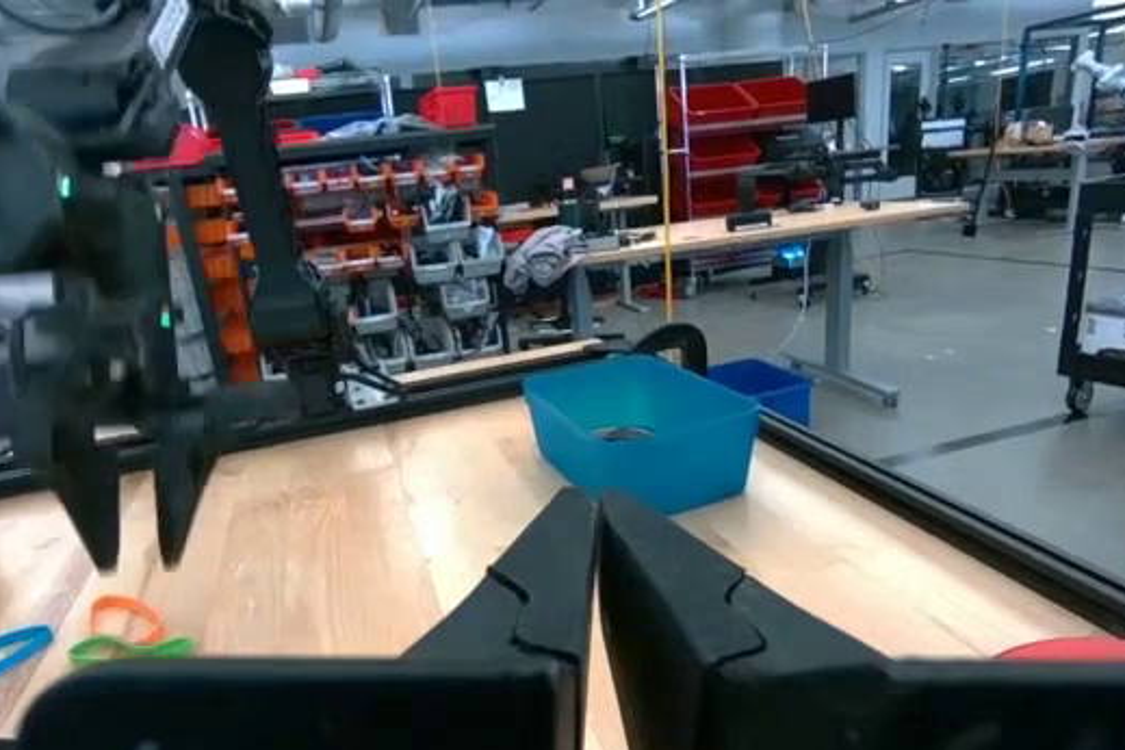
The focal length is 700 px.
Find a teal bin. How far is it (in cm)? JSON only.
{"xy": [649, 451], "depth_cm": 47.3}
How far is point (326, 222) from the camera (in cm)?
228.6
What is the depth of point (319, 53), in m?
4.433
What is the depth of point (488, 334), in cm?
237.1
